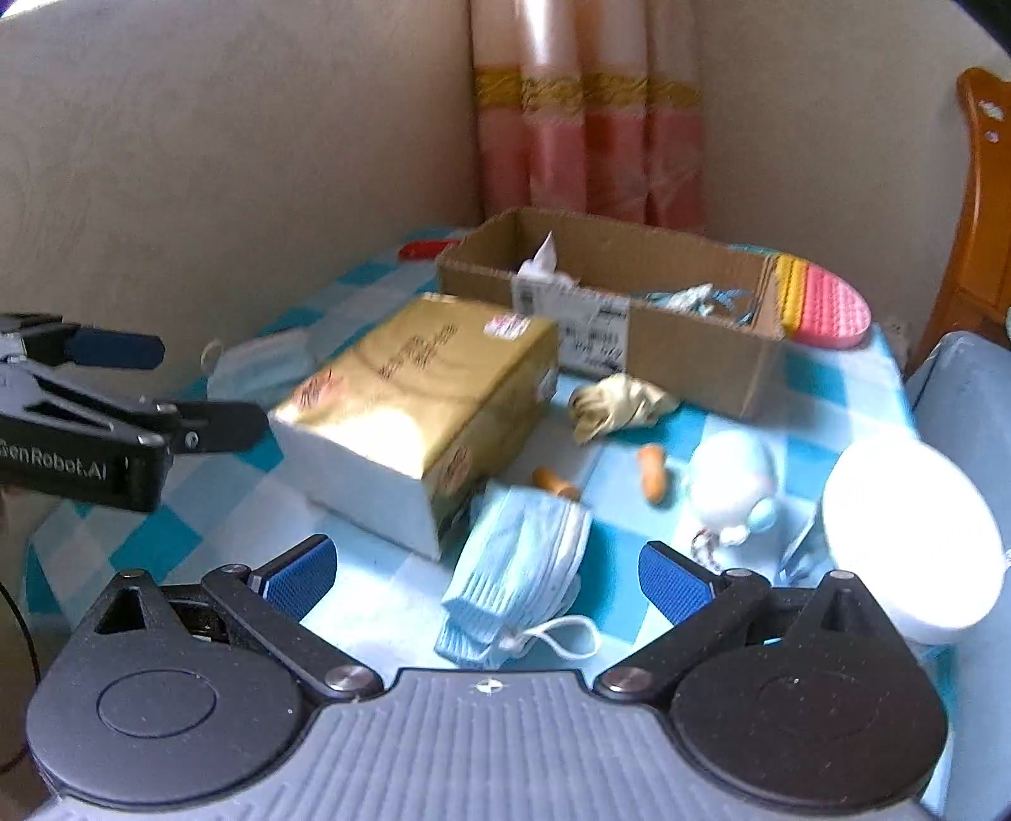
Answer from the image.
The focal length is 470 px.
[request] Which would you need a smaller bag to carry, the cardboard box at [714, 363] or the cream glove?
[reply] The cream glove.
[request] When sorting by increasing size, is it an error if the cream glove comes later than the cardboard box at [714, 363]?
[reply] Yes.
[request] Would someone who claims the cardboard box at [714, 363] lies left of the image centre be mistaken?
[reply] Yes.
[request] If the photo were rotated a quarter turn counterclockwise, would the cardboard box at [714, 363] end up nearer the bottom or top?
[reply] Top.
